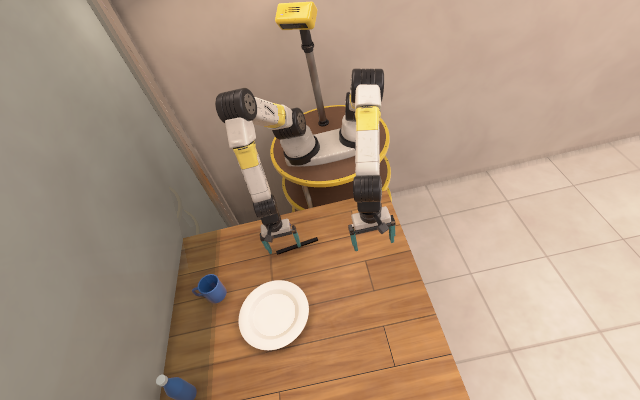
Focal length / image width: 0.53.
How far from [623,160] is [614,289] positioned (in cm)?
105.9

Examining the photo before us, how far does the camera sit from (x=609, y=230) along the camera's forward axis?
2.079m

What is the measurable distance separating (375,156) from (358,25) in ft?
3.311

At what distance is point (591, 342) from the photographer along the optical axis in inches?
67.44

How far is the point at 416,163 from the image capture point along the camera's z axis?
2.384m

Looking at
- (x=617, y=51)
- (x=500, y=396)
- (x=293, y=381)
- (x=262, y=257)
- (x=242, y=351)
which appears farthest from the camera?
(x=617, y=51)

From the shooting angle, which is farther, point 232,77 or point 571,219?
point 571,219

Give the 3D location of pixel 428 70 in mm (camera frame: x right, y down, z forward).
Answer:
(587, -701, 1885)

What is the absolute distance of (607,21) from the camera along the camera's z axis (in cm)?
183.5

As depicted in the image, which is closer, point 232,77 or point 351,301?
point 351,301

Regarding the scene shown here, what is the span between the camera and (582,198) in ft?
7.400

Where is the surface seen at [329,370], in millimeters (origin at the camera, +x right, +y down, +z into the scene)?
(30, 542, 1106)

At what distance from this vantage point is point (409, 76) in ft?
6.215

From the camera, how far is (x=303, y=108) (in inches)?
76.37

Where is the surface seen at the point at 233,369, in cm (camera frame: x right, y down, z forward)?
(-28.8, 56.5, 116.1)

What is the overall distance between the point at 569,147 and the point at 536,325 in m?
1.406

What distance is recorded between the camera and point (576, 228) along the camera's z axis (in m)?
2.125

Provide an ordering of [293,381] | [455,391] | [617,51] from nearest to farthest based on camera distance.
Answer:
[455,391] < [293,381] < [617,51]

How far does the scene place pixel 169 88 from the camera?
174.2cm

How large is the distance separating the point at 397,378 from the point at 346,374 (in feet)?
0.511

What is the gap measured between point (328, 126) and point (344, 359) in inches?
42.71

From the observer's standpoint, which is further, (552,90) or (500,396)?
(552,90)

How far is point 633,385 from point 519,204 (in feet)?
3.602
